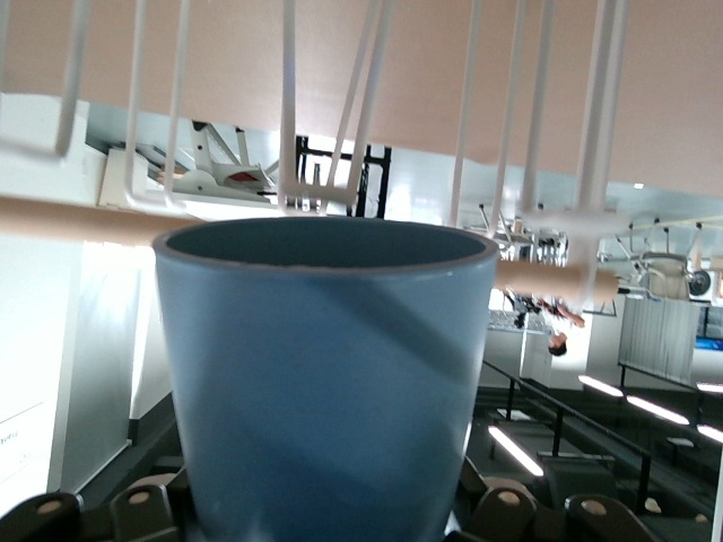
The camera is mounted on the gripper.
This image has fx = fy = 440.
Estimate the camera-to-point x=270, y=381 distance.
8.0 centimeters

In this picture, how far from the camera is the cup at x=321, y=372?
7.9 centimeters

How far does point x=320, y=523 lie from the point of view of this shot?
8.7 centimeters

